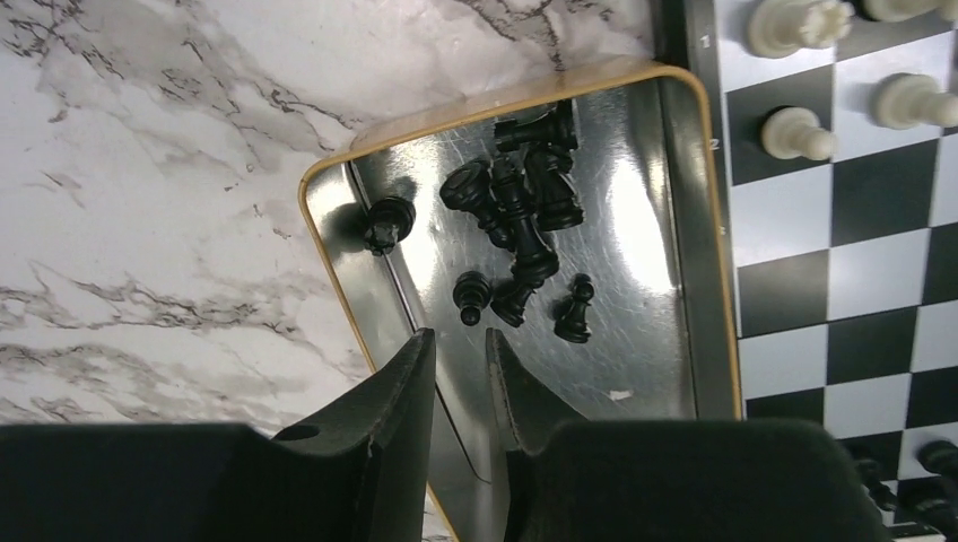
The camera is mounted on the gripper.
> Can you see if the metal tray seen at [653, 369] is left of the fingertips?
No
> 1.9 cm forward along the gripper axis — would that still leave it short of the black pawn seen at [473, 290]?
Yes
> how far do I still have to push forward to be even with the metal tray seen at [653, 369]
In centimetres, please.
2.6 cm
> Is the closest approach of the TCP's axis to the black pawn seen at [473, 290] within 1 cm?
No
